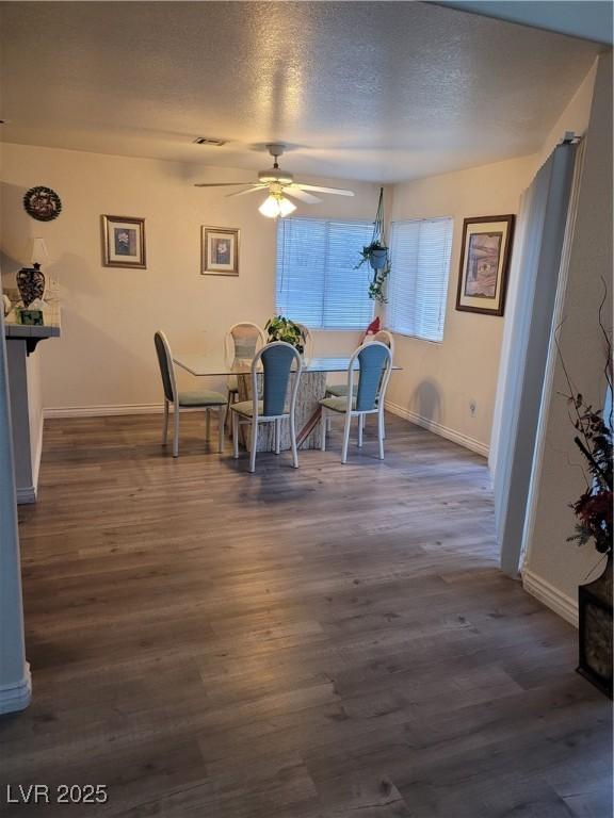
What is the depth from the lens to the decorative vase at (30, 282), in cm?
381.1
